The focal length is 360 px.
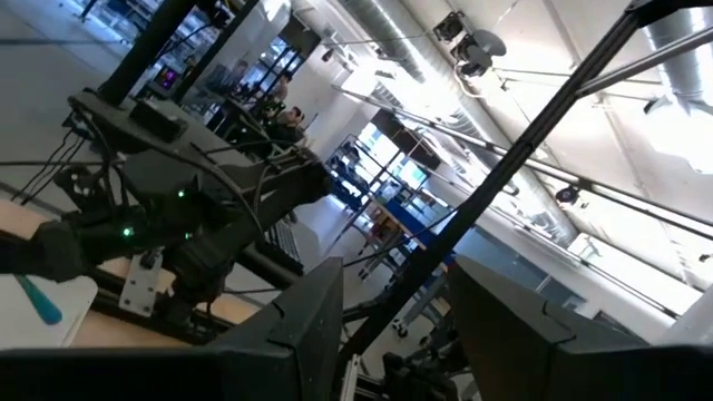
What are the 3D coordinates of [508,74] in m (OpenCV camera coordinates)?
(1.615, -1.410, 3.886)

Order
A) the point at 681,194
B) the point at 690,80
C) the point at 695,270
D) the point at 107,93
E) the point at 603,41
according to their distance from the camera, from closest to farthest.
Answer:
the point at 603,41 < the point at 107,93 < the point at 690,80 < the point at 681,194 < the point at 695,270

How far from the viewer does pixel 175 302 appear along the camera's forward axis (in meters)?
0.59

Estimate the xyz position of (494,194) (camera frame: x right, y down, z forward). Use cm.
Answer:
(27.4, -2.0, 73.2)

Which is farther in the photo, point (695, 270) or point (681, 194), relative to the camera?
point (695, 270)

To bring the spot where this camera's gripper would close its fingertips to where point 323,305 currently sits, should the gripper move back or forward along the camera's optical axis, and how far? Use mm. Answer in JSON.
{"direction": "back", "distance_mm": 33}

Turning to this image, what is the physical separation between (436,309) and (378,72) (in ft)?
10.90

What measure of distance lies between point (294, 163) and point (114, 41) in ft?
17.76

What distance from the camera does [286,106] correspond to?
5021 millimetres

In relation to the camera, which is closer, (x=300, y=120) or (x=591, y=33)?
(x=591, y=33)

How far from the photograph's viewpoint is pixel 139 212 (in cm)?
38.9

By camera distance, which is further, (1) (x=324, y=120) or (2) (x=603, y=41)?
(1) (x=324, y=120)

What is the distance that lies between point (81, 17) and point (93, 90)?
5.11 m

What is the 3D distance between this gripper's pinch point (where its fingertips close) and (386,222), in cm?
515.1

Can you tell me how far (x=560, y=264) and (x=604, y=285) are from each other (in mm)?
584

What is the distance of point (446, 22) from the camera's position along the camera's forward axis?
3.67 metres

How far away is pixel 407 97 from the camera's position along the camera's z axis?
17.053 ft

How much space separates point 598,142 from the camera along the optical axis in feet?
11.56

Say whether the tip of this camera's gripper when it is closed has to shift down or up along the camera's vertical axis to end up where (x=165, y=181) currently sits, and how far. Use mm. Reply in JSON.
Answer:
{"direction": "up", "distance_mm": 43}

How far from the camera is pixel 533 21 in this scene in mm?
3034

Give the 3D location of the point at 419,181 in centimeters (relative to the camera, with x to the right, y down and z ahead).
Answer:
(87.3, -33.9, 525.3)

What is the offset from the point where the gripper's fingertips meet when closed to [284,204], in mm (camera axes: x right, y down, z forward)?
(-138, -19, 508)

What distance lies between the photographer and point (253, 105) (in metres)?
4.74

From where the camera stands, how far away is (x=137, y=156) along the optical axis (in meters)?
0.38

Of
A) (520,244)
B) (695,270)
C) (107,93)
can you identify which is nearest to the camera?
(107,93)

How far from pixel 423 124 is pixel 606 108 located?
8.112 feet

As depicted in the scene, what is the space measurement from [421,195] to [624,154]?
2.48 metres
